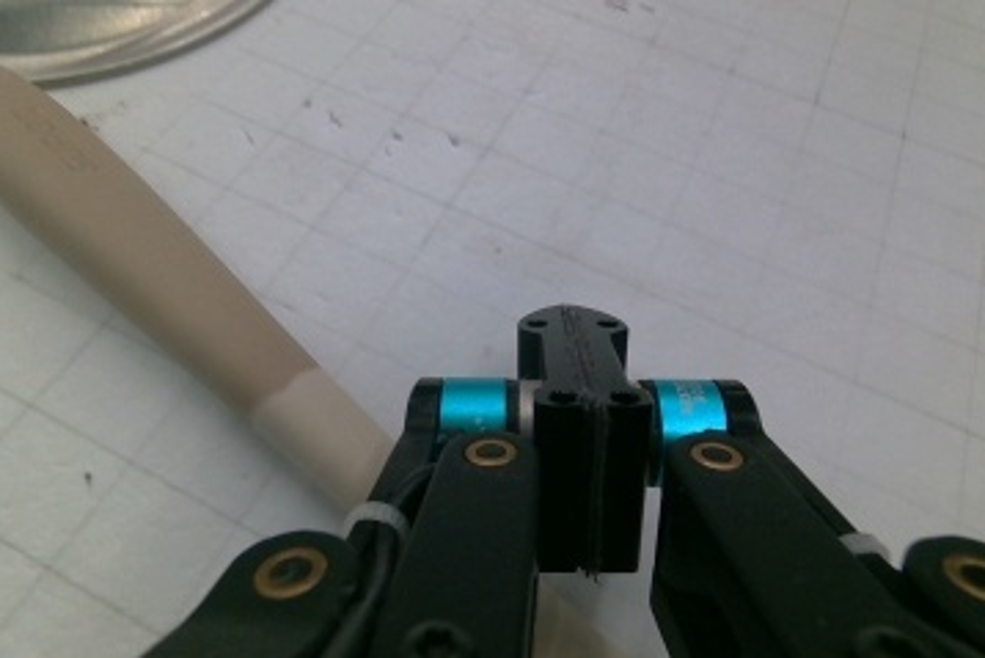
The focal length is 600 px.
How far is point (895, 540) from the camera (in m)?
0.111
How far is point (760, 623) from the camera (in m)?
0.047
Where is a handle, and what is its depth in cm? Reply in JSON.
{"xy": [37, 158], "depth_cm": 11.8}
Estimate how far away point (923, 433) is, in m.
0.121
